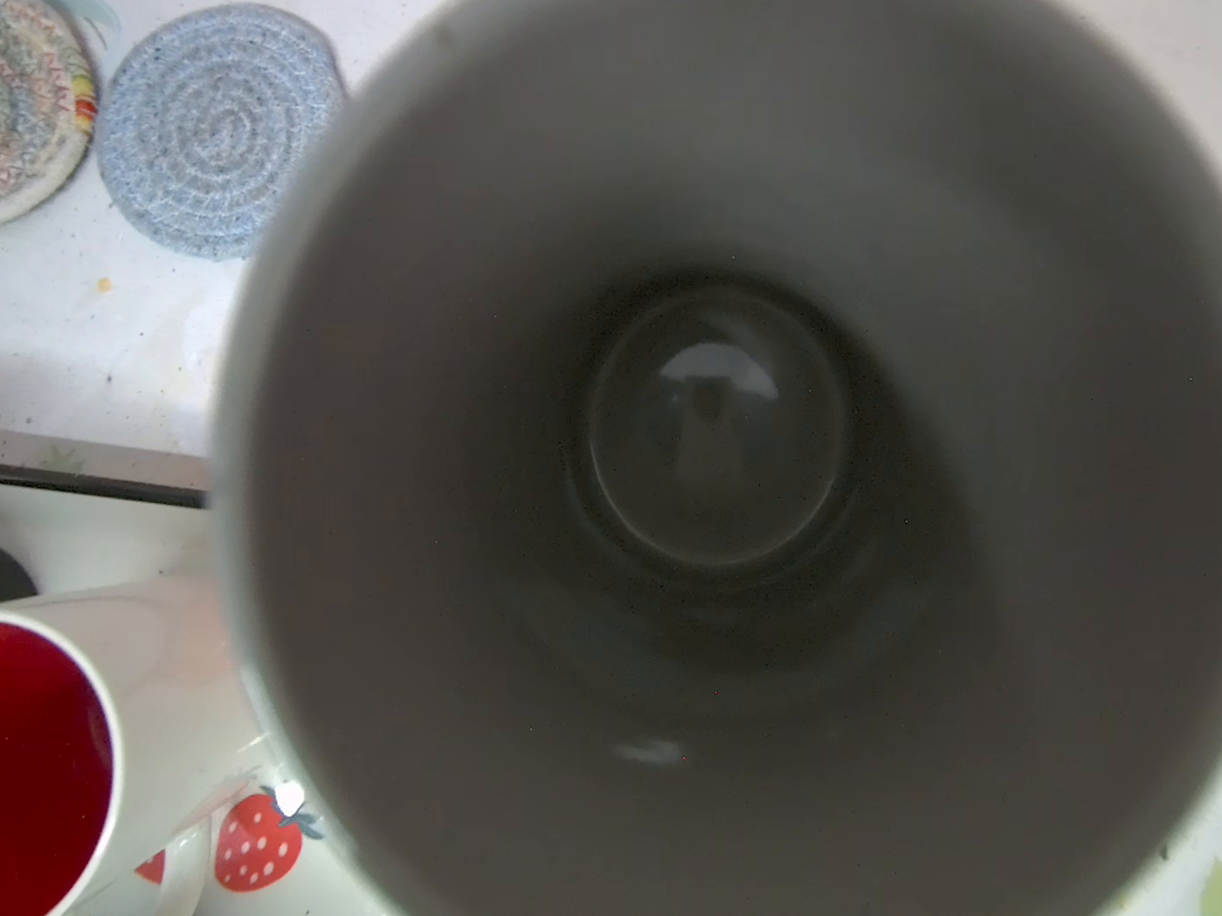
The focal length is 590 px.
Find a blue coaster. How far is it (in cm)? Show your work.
Position in the image: (223, 98)
Edge pixels: (141, 231), (276, 10)
Span in pixels = sqrt((276 - 141)^2 + (231 - 10)^2) = 259 px
Real span ≈ 10.8 cm
Depth = focal length * real span / span in pixels = 590 * 10.8 / 259 = 24.6 cm
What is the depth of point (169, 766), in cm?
17.1
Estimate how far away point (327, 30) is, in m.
0.268
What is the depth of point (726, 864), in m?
0.066
